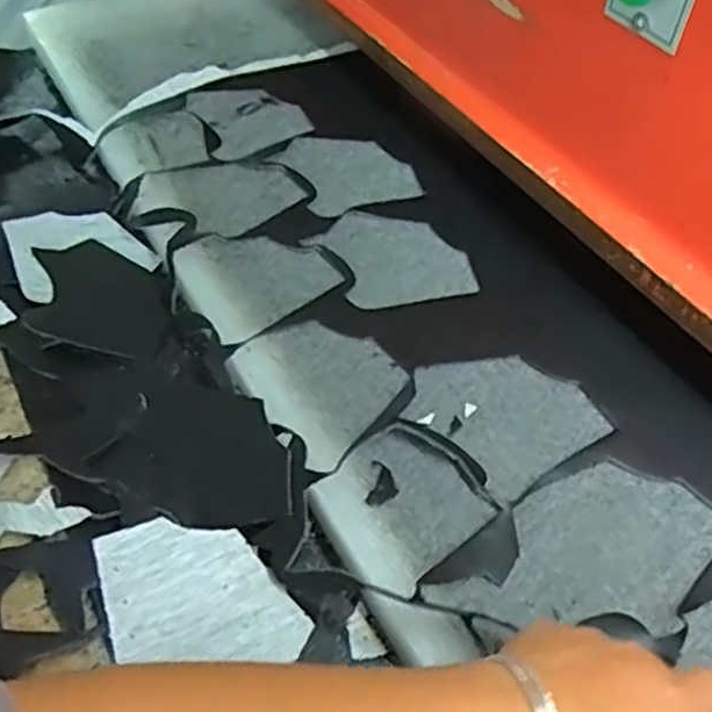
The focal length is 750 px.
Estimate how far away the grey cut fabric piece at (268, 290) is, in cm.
59.9
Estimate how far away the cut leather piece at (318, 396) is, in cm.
53.1
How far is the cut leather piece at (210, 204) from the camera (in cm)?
65.6
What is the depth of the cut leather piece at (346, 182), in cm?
67.5
